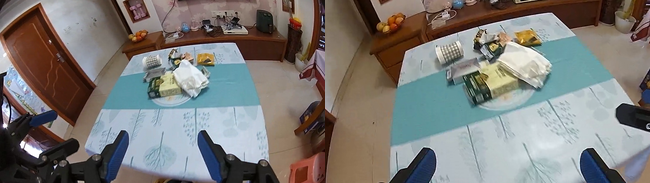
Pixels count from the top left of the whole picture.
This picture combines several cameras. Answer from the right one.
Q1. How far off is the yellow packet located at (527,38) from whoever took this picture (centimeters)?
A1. around 57.0 centimeters

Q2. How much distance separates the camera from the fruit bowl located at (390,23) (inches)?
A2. around 45.7 inches

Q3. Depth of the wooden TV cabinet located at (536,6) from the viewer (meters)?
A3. around 1.436 meters

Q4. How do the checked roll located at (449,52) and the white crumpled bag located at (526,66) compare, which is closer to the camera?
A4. the white crumpled bag

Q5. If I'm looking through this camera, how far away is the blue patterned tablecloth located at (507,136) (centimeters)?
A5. around 40.1 centimeters

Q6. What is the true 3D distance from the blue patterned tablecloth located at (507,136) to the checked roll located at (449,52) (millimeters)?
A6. around 329 millimeters

